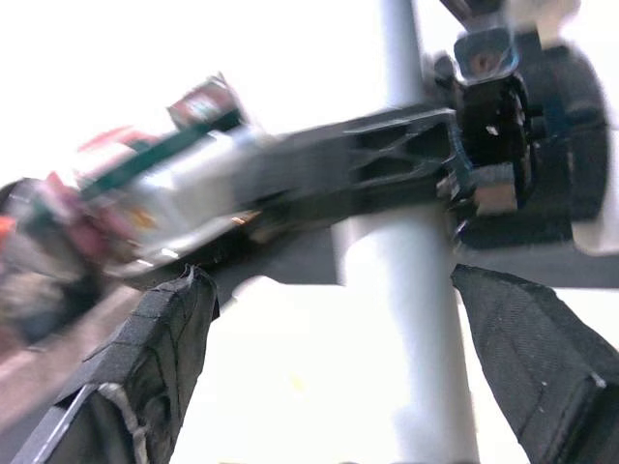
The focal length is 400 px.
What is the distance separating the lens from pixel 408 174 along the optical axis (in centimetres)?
9.1

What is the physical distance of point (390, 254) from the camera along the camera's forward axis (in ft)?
0.334

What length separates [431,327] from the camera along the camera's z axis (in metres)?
0.105

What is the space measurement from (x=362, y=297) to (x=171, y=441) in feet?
0.181

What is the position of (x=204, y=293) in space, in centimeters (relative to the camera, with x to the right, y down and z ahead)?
(-2.6, 1.5, 9.6)

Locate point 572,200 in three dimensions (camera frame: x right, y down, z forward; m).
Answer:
(0.063, -0.008, 0.096)

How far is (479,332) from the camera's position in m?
0.092

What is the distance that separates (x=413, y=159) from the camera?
0.298 ft

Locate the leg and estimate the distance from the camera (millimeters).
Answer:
[416,320], 104 millimeters

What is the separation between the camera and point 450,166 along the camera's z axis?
0.093 metres

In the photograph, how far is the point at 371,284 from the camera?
0.104m

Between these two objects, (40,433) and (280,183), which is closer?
(40,433)

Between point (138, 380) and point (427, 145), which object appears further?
point (427, 145)

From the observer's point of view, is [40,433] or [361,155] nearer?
[40,433]

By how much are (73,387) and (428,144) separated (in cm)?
8.3

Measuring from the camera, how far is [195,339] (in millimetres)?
89

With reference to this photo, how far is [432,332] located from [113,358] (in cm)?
7.6

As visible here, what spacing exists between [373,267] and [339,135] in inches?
1.36
